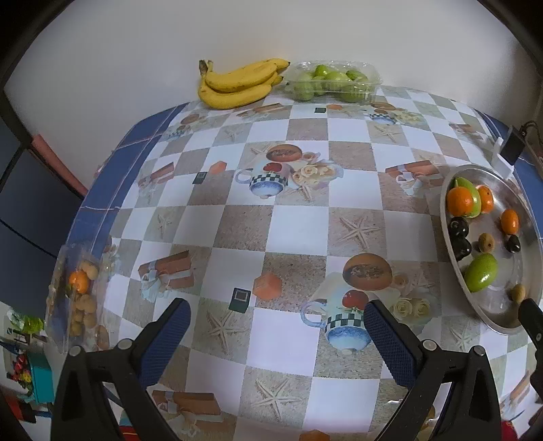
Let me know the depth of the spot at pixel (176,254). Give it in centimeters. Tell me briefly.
Close to 25.4 centimetres.
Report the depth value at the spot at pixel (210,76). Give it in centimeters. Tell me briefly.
35.0 centimetres, roughly.
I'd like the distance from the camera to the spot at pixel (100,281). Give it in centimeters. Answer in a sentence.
That's 26.6 centimetres.
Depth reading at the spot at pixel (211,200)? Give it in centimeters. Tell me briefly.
28.1 centimetres from the camera.
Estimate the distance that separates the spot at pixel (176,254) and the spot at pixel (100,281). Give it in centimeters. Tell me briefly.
roughly 18.4 centimetres
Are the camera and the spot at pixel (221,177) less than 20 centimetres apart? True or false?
false
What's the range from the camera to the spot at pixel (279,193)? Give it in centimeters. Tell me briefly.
Maybe 26.3 centimetres.
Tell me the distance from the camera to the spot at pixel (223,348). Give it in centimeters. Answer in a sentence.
The depth is 19.2 centimetres.
